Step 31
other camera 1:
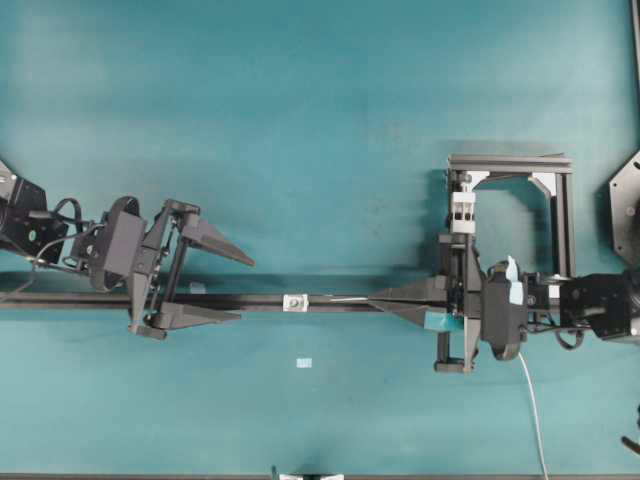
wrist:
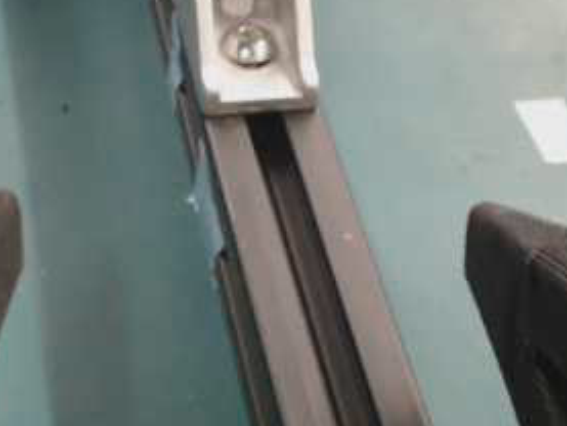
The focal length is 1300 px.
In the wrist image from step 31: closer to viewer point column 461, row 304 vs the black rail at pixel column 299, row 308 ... the black rail at pixel column 299, row 308
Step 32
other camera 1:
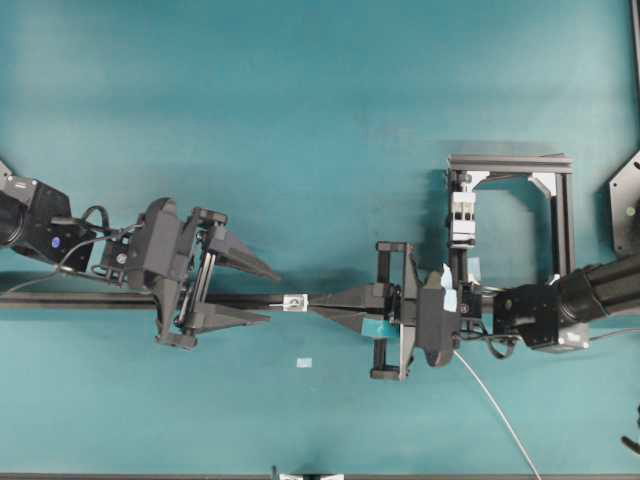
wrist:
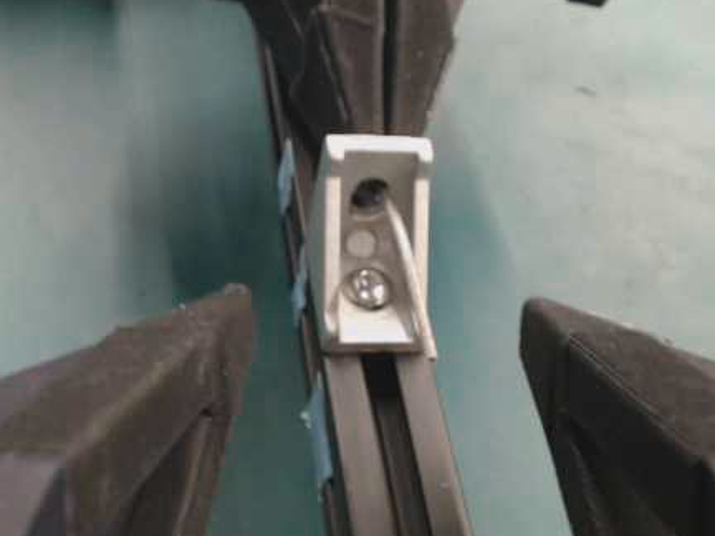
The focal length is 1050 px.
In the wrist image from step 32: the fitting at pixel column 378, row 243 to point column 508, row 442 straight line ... 0.06 meters
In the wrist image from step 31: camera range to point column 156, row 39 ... 0.27 meters
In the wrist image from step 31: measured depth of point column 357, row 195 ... 0.25 meters
